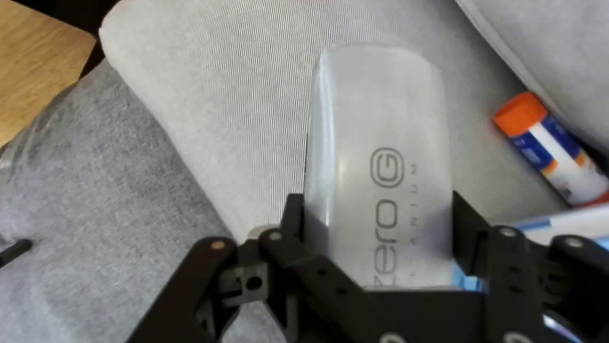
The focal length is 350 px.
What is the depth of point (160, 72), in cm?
28.0
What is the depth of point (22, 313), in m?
0.562
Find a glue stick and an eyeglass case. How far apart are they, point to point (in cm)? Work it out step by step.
Glue stick: pixel (547, 148), depth ~ 23.0 cm
Eyeglass case: pixel (376, 119), depth ~ 15.0 cm
Offset in the image plane ~ 12.9 cm
Depth offset = 23.0 - 15.0 = 8.0 cm
Distance = sqrt(offset in the image plane**2 + depth offset**2) = sqrt(12.9**2 + 8.0**2) = 15.2 cm
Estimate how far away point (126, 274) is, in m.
0.504
